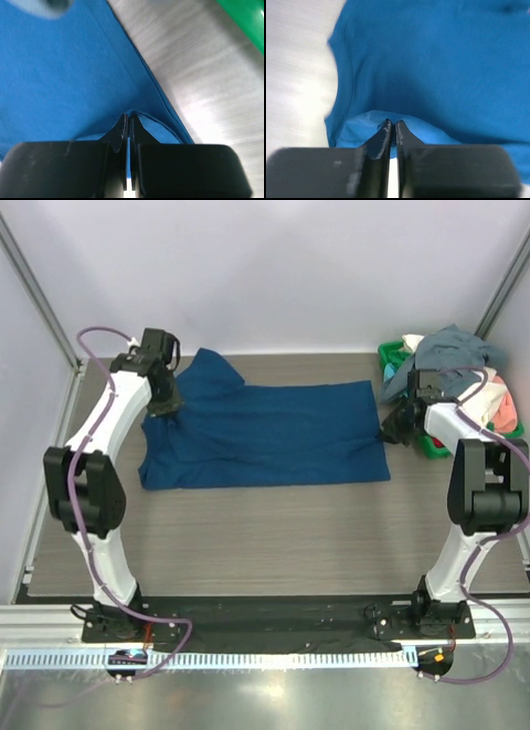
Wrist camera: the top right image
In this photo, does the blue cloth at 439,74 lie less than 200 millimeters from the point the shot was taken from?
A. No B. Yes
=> A
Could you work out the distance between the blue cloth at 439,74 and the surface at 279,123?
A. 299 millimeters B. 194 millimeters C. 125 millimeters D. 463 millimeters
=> A
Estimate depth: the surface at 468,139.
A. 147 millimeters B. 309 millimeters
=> B
